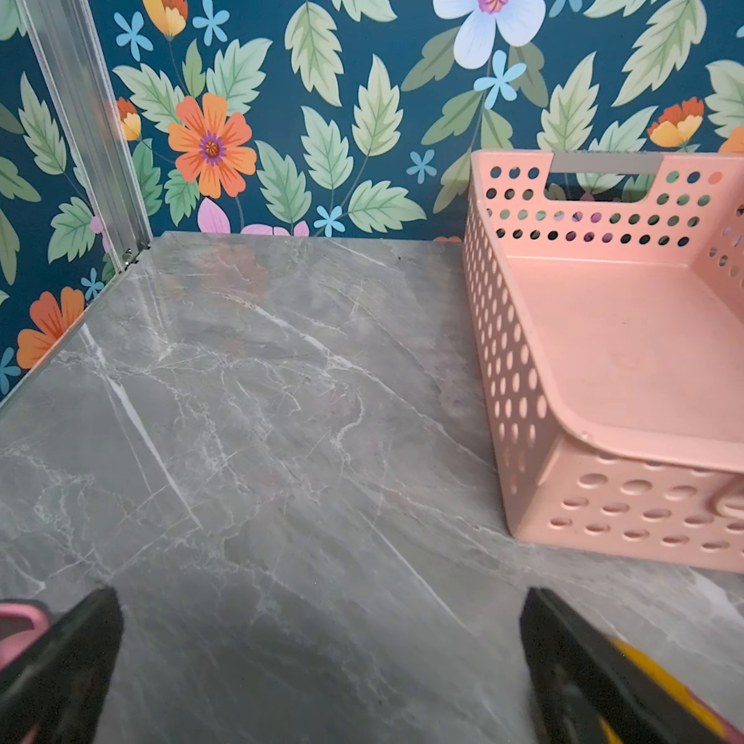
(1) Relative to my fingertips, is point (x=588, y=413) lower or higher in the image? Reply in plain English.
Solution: In the image, point (x=588, y=413) appears higher than the fingertips.
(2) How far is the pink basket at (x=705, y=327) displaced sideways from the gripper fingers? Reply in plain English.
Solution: Just about 27.3 centimeters to the right.
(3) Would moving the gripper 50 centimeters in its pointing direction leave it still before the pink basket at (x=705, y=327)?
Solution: No
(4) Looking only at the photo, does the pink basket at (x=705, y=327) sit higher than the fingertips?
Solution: Yes.
